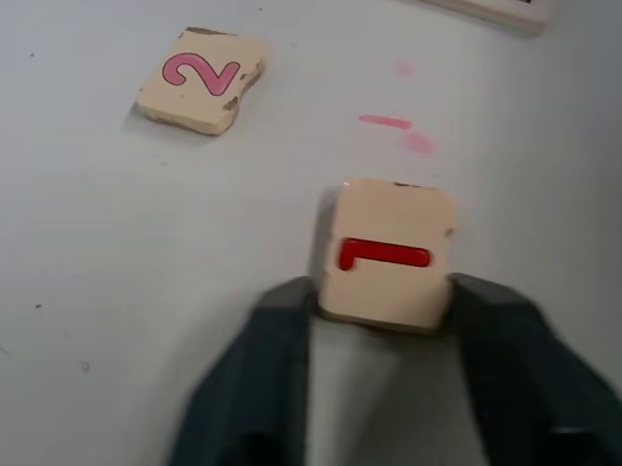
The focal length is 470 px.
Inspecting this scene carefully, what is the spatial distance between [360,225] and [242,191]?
0.034 m

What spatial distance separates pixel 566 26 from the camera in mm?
149

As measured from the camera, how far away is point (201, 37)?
0.147 metres

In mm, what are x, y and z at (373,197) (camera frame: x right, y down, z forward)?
(14, -8, 107)

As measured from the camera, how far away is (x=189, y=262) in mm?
111

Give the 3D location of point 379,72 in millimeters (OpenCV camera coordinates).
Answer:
(21, -49, 141)

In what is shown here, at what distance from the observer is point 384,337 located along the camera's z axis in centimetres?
10.0

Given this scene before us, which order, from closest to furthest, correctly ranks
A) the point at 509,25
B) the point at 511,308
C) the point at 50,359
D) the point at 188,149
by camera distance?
the point at 511,308, the point at 50,359, the point at 188,149, the point at 509,25

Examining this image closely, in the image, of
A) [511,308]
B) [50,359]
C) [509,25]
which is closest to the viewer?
[511,308]

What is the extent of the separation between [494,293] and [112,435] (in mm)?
78

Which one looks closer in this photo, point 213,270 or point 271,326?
point 271,326

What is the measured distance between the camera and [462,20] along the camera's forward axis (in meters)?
0.153

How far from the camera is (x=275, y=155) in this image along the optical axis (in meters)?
0.126

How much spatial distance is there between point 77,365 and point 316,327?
0.166ft

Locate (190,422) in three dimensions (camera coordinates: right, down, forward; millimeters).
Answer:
(-16, 26, 63)

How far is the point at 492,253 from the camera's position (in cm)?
10.8

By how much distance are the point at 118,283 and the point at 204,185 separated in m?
0.032

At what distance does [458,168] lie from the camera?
0.122m

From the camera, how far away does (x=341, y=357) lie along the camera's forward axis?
0.319ft

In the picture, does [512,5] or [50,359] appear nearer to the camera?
[50,359]

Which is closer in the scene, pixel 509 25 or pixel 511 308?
pixel 511 308

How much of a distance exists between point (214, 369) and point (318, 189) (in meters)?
0.061

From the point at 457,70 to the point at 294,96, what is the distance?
0.051m
